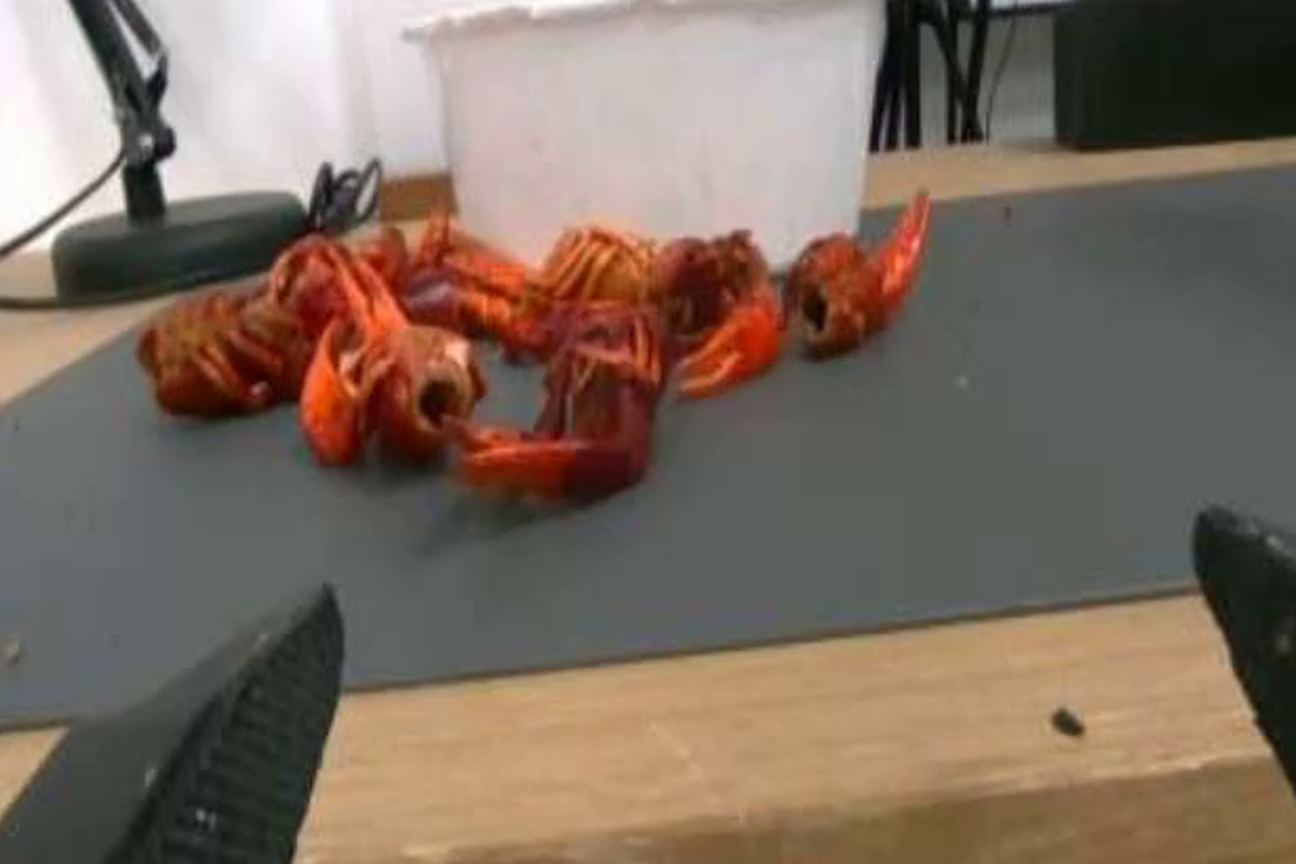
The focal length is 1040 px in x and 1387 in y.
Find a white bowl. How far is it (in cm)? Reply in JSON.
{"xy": [673, 110], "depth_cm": 39.1}
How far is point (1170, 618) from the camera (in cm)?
18.5
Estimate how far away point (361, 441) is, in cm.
28.9
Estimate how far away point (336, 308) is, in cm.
36.1
